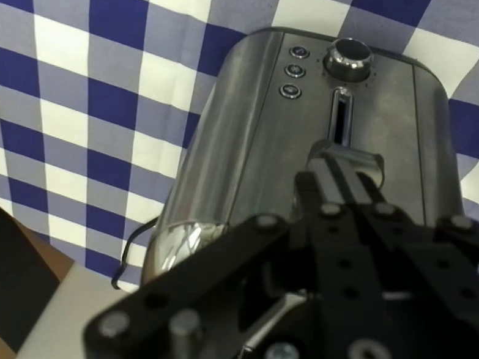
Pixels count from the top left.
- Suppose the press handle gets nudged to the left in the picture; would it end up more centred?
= yes
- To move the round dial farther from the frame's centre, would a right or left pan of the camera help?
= left
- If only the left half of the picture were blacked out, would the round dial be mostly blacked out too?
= no
